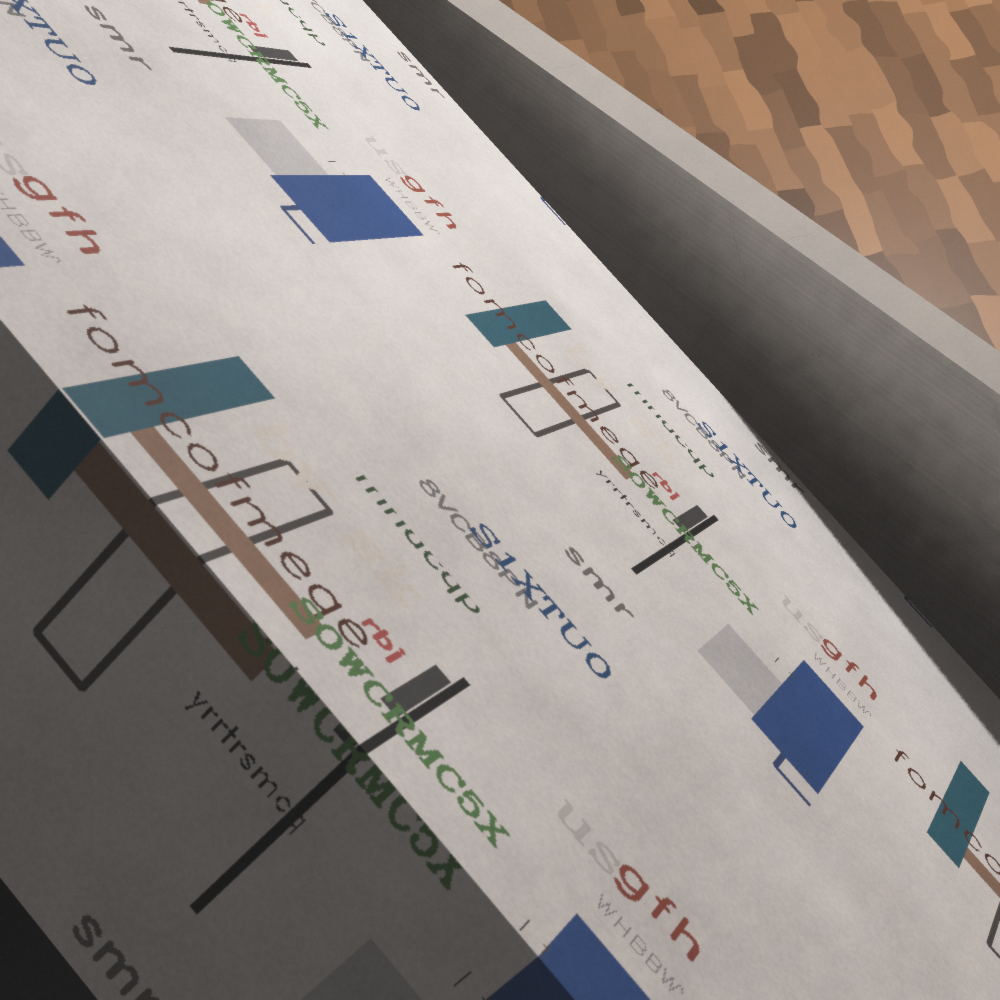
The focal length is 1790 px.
[request] What is the distance between the camera and the spot at pixel (980, 657)? Answer in a sentence.
[reply] The camera is separated from the spot at pixel (980, 657) by 16.6 inches.
[request] 14 inches — is the spot at pixel (624, 625) closer than that to the camera? Write 1 for yes and 0 for no.
[reply] 1
[request] Which is farther from the spot the photo was taken from, the spot at pixel (947, 343) or the spot at pixel (31, 408)? Answer in a sentence.
[reply] Between the spot at pixel (947, 343) and the spot at pixel (31, 408), the one lying at greater depth is the spot at pixel (947, 343).
[request] Work out how far the spot at pixel (28, 355) is from the camera's viewpoint. Answer in a sentence.
[reply] The distance between the lens and the spot at pixel (28, 355) is 8.2 inches.
